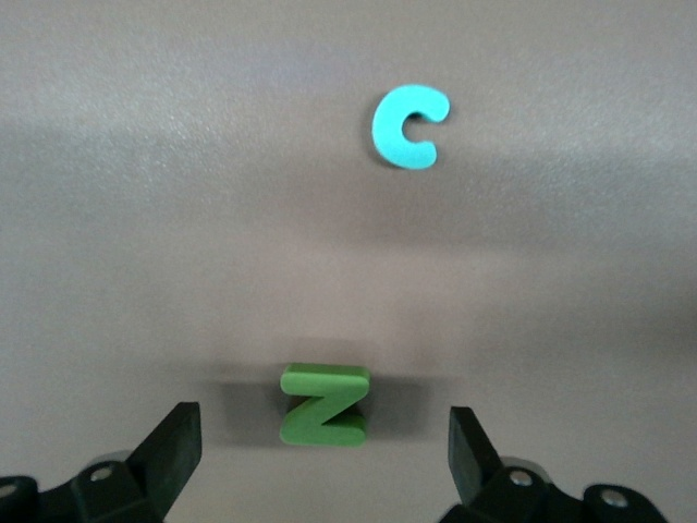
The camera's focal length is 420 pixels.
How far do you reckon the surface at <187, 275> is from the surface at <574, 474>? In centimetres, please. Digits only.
16.8
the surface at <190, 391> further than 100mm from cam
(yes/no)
yes
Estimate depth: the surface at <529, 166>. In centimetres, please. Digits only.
13.9
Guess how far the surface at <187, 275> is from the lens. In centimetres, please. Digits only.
14.9
